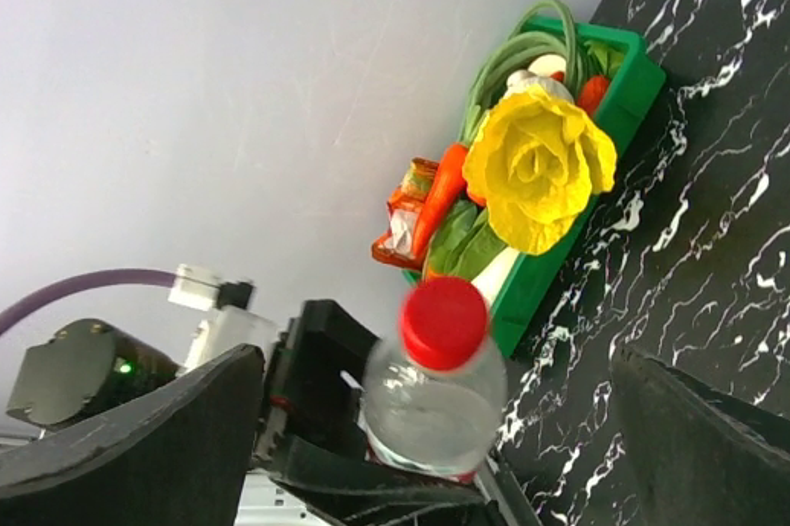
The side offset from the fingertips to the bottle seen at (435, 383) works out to 0.3 centimetres to the left.
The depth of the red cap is 20.7 centimetres.
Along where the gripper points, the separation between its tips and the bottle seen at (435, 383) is 4.4 centimetres.
